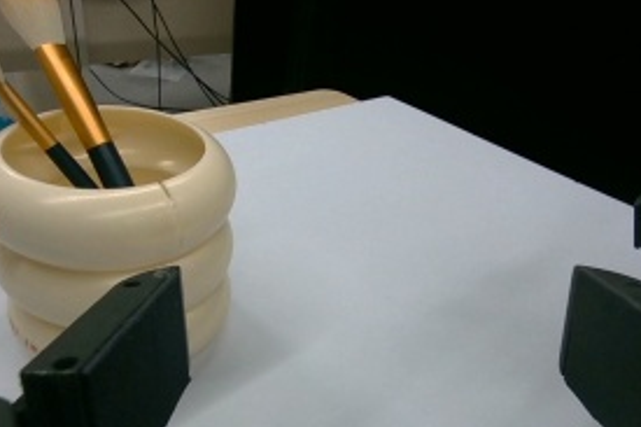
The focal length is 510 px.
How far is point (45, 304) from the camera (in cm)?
19.9
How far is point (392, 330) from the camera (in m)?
0.293
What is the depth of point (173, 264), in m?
0.203
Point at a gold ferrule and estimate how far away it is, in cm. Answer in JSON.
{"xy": [52, 54], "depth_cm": 21.2}
